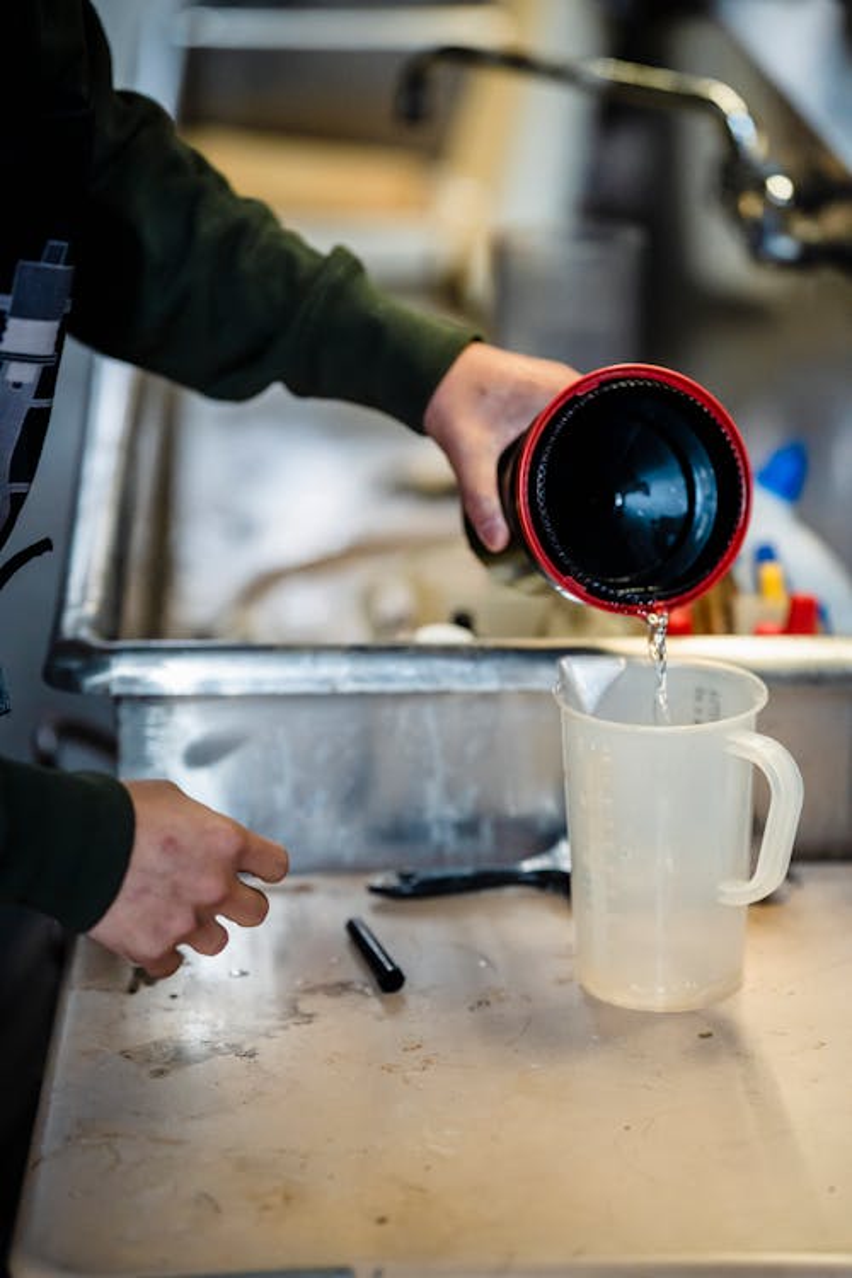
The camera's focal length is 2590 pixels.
Check which of the plastic measuring jug and pixel (189, 167) is farther from the camera. -> pixel (189, 167)
Check which of pixel (299, 909) and pixel (140, 938) is farther from the camera. -> pixel (299, 909)
Depth reading at the jug handle? -> 127 centimetres
depth of pixel (769, 1069) -> 127 centimetres
Distance from the jug handle @ (776, 817) to the plastic measuring jug @ (668, 823)? -> 6 centimetres
